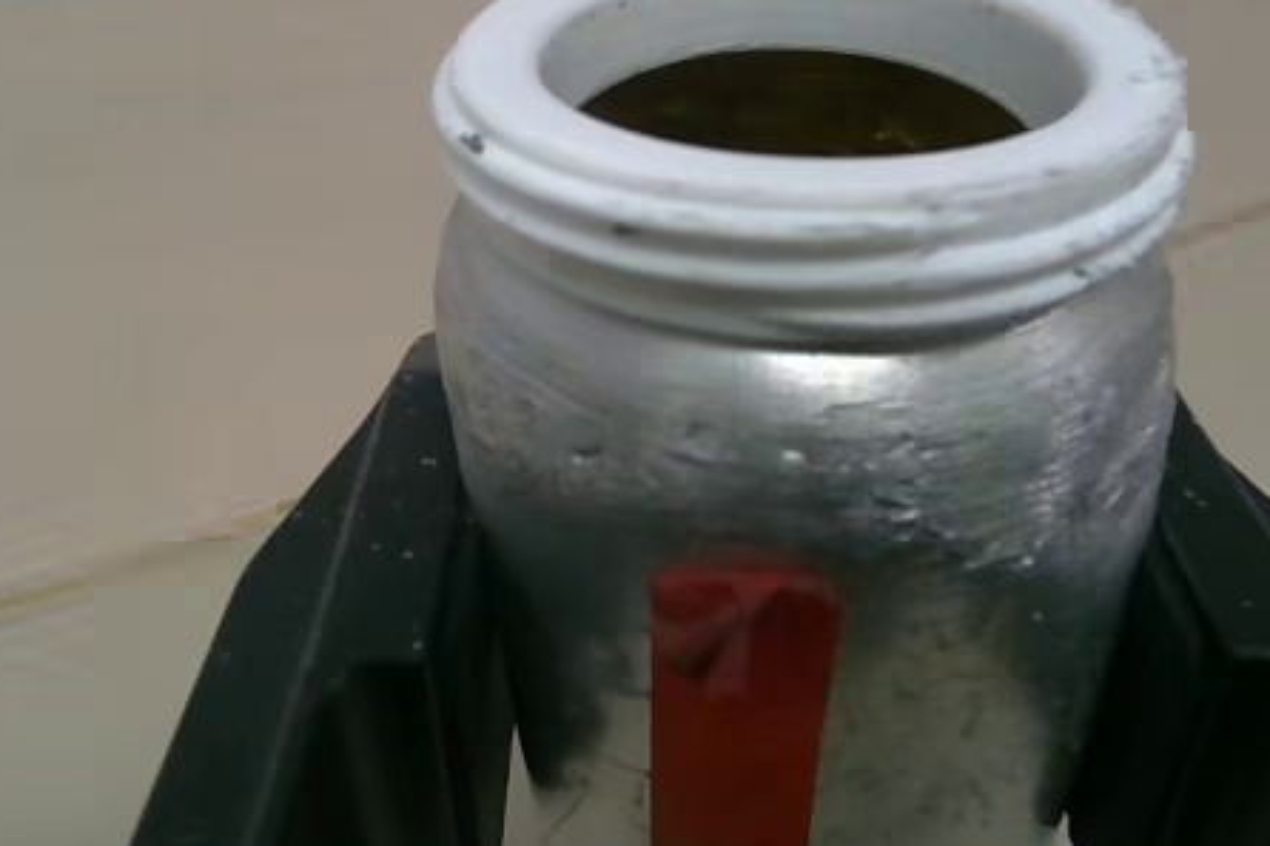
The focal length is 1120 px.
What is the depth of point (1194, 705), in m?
0.061
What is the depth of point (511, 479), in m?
0.062
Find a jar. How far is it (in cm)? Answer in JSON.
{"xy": [815, 423], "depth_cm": 5.5}
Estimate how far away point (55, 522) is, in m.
0.238
